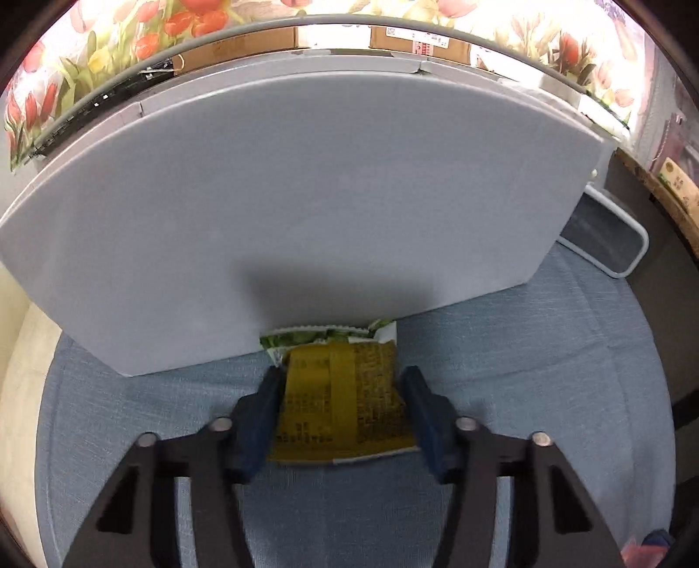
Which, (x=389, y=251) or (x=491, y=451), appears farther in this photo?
(x=389, y=251)

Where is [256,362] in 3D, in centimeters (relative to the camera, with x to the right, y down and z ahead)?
(-4.5, 3.1, 13.0)

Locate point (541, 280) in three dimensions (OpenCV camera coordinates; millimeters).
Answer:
(152, -16, 167)

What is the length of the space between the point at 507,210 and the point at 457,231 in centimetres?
2.8

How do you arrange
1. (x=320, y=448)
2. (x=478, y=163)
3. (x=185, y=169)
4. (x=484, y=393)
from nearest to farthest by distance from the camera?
(x=185, y=169) < (x=478, y=163) < (x=320, y=448) < (x=484, y=393)

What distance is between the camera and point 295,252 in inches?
3.39

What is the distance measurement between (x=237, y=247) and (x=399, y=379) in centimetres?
8.1

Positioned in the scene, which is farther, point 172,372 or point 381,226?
point 172,372

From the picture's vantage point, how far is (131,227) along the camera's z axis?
0.057 metres

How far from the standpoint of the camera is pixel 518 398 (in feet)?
0.385

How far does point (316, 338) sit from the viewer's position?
0.394 feet

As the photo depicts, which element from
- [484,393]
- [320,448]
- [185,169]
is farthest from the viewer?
[484,393]

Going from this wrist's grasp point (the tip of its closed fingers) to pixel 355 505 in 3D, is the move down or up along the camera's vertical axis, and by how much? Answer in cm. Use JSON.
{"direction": "down", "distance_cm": 5.2}

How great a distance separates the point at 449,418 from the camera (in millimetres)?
79

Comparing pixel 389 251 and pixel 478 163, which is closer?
pixel 478 163

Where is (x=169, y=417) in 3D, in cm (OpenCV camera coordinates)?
(-9.2, 6.1, 10.9)

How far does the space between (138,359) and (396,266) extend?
137 mm

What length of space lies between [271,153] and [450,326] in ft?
0.418

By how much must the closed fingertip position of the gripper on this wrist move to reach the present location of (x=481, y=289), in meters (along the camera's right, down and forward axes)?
(0.083, -0.042, 0.018)

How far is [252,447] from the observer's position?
69 millimetres

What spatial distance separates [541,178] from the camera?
0.276 feet

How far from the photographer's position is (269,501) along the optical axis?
0.297ft

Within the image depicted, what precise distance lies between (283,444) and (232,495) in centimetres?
4.3

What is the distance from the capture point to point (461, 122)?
60 millimetres

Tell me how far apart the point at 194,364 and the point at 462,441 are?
0.427 feet

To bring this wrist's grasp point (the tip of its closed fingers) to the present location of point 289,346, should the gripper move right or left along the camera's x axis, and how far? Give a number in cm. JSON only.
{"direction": "left", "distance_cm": 2.4}

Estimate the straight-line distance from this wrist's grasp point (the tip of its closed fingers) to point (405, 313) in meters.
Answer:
0.045
